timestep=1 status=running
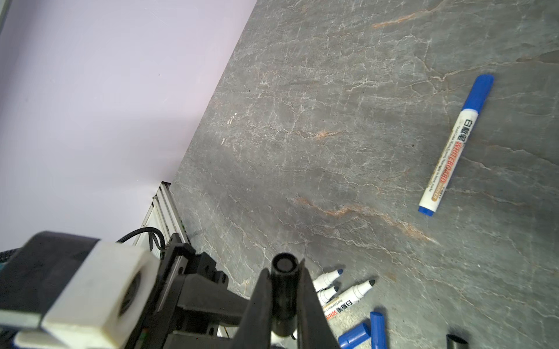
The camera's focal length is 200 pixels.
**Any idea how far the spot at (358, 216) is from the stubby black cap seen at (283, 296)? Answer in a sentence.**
The distance from the spot at (358, 216) to the stubby black cap seen at (283, 296) is 0.183 meters.

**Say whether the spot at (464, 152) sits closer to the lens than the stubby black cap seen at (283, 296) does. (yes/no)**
no

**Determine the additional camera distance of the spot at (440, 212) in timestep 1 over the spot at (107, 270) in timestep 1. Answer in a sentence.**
The difference in camera distance, the spot at (440, 212) in timestep 1 minus the spot at (107, 270) in timestep 1, is 0.111 meters.

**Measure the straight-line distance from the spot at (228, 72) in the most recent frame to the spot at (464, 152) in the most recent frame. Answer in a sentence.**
The distance from the spot at (228, 72) in the most recent frame to the spot at (464, 152) in the most recent frame is 0.546 meters.

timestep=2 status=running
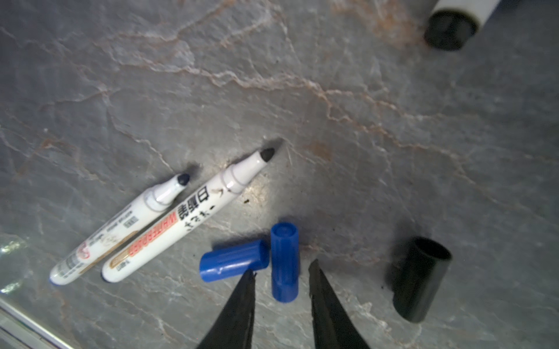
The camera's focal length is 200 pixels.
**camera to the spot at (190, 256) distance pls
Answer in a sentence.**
From where the picture was taken, the spot at (190, 256) is about 0.114 meters away.

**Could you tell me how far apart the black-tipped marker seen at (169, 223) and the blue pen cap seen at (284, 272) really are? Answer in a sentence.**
The actual distance between the black-tipped marker seen at (169, 223) and the blue pen cap seen at (284, 272) is close to 0.059 meters.

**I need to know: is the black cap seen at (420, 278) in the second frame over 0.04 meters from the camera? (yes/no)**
yes

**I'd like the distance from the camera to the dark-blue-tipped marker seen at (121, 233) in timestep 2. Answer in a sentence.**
From the lens, the dark-blue-tipped marker seen at (121, 233) in timestep 2 is about 0.101 meters away.

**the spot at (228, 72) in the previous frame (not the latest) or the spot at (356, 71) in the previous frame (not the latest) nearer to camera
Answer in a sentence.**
Comparing the spot at (228, 72) in the previous frame (not the latest) and the spot at (356, 71) in the previous frame (not the latest), the smaller distance from the camera belongs to the spot at (356, 71) in the previous frame (not the latest).

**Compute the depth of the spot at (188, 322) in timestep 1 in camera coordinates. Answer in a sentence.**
The depth of the spot at (188, 322) in timestep 1 is 0.134 meters.

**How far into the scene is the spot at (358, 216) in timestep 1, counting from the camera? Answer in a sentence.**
The z-distance from the camera to the spot at (358, 216) in timestep 1 is 0.240 meters.

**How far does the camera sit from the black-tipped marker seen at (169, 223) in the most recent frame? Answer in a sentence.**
In camera coordinates, the black-tipped marker seen at (169, 223) in the most recent frame has a depth of 0.094 meters.

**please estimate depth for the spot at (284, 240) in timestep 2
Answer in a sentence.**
The spot at (284, 240) in timestep 2 lies at roughly 0.087 meters from the camera.

